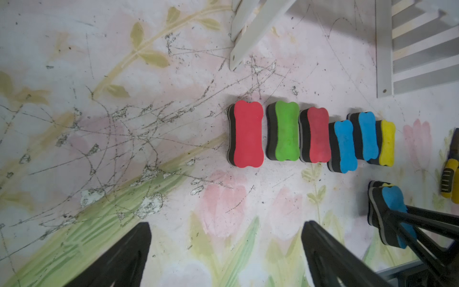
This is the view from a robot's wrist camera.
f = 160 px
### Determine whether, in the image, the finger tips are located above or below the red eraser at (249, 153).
below

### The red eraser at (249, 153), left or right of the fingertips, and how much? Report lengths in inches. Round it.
1 in right

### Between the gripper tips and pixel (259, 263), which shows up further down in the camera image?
pixel (259, 263)

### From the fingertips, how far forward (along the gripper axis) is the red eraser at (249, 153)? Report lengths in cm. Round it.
roughly 9 cm

